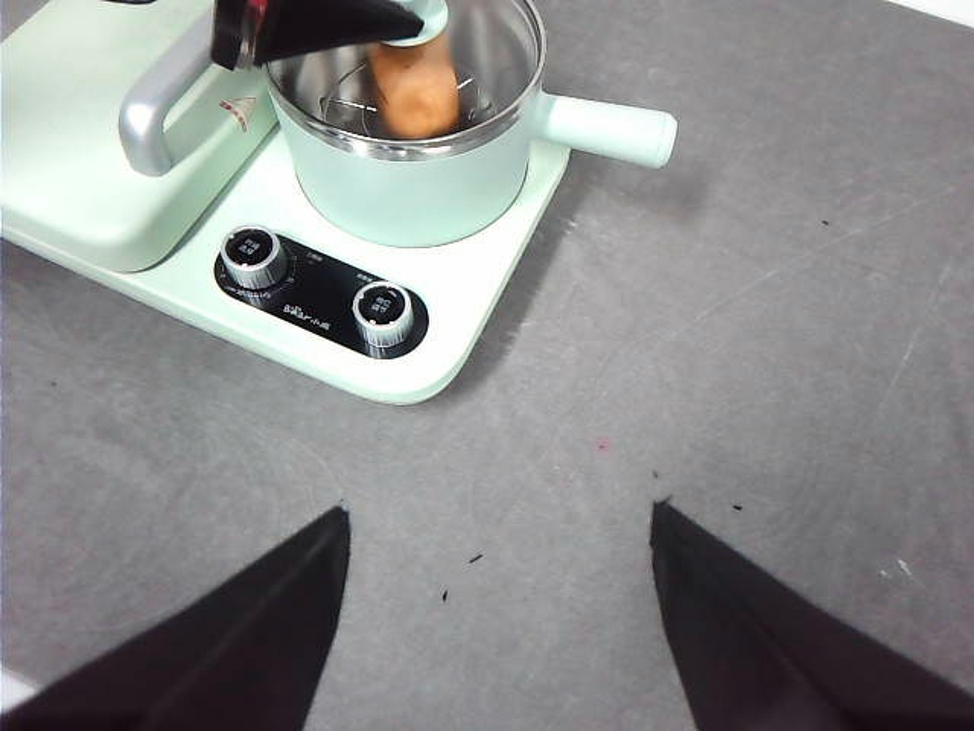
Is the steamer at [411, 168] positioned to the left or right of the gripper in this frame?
Left

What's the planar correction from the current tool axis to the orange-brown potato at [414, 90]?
4.7cm left and 7.5cm up

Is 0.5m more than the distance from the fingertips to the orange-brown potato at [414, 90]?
Yep

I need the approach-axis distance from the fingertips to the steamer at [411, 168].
27.3cm

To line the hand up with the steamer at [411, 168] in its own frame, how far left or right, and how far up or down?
4.7cm left and 3.7cm up

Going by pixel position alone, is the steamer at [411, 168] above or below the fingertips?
Above

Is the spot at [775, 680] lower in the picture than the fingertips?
Yep

